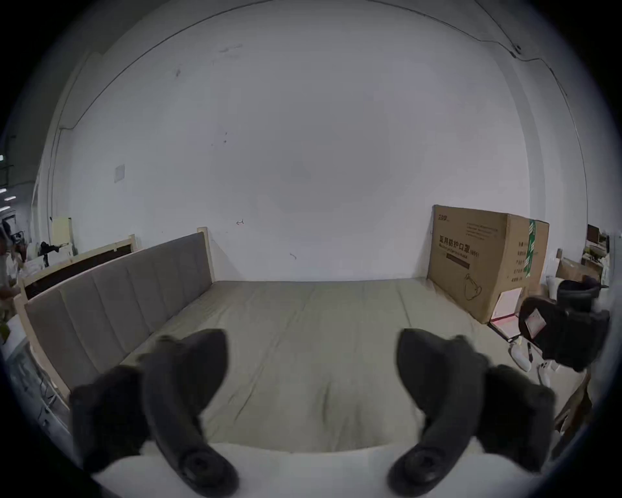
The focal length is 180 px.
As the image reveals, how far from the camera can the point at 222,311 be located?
0.80 meters

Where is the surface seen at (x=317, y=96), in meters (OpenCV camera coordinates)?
(0.039, -0.933, 0.868)

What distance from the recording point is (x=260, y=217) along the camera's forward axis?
3.556ft

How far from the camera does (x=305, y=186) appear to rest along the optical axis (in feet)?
3.37

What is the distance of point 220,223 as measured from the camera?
1.10 metres

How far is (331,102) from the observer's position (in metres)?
0.88

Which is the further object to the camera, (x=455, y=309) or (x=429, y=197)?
(x=429, y=197)

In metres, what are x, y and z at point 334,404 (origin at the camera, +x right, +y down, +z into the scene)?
(0.058, 0.392, 0.357)

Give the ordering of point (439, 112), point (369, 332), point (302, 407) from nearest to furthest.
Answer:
point (302, 407) → point (369, 332) → point (439, 112)

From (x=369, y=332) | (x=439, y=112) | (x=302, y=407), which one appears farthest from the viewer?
(x=439, y=112)

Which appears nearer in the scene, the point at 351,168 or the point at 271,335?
the point at 271,335

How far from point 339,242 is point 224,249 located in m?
0.75

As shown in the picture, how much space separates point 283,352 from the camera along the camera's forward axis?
1.825ft

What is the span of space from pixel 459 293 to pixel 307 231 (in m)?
0.94

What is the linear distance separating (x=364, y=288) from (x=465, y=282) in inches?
22.66

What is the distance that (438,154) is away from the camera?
3.001 feet

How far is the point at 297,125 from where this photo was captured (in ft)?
3.04

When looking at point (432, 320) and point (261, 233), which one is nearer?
point (432, 320)

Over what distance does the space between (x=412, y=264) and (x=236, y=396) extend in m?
1.19

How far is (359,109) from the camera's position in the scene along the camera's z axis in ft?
2.88

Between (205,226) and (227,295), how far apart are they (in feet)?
1.65

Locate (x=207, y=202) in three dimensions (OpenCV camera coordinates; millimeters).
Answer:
(-681, -310, 1068)
